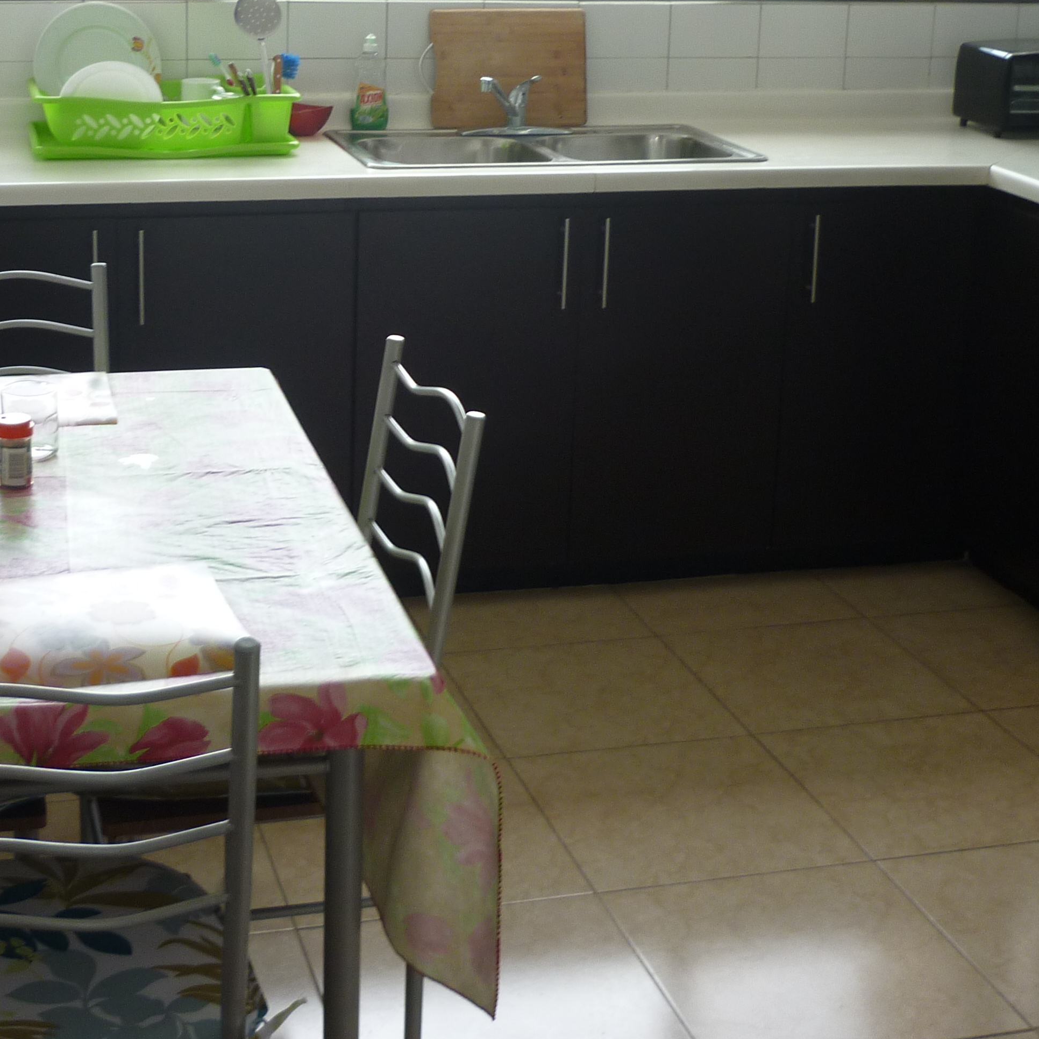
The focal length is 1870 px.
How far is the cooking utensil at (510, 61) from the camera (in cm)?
412.3
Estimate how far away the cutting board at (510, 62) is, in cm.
412.3
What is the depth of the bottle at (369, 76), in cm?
406.4
